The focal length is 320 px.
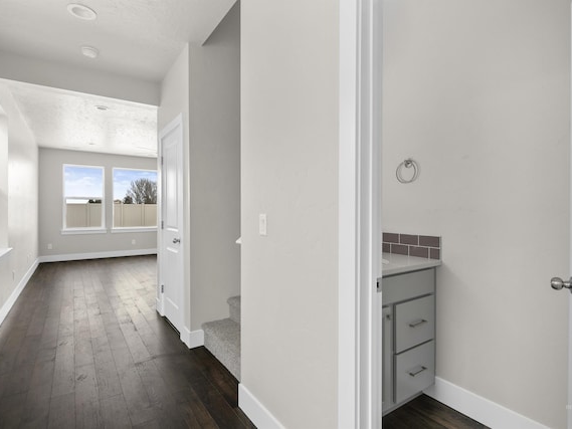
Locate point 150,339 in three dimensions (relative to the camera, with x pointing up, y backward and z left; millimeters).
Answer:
(-1155, -3015, 1255)

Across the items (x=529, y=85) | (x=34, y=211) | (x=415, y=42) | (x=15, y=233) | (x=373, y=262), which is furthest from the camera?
(x=34, y=211)

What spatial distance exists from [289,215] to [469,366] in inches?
56.3

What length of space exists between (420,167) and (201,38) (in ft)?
6.90

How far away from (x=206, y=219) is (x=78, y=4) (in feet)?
5.89

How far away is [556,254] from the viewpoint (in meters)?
1.55

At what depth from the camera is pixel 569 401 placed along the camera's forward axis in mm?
1121

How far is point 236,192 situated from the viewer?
3055 mm

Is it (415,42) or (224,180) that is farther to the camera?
(224,180)

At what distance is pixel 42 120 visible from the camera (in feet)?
16.8

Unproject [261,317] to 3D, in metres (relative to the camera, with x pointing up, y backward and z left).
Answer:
(-0.56, -1.76, 0.13)

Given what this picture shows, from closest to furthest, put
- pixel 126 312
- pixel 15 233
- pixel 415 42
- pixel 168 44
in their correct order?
pixel 415 42, pixel 168 44, pixel 126 312, pixel 15 233

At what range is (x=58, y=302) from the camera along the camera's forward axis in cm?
422

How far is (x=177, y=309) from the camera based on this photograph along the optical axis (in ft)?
10.3

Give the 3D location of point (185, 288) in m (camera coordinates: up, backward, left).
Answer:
(-0.66, -2.90, 0.90)

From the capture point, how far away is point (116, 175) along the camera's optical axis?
814cm

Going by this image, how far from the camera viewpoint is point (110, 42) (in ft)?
9.29

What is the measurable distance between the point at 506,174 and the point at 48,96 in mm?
5015

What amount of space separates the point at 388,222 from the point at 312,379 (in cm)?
133

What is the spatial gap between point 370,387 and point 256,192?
109 cm

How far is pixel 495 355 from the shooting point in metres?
1.77

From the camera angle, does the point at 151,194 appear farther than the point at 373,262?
Yes

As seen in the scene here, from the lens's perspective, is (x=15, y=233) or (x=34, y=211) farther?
(x=34, y=211)
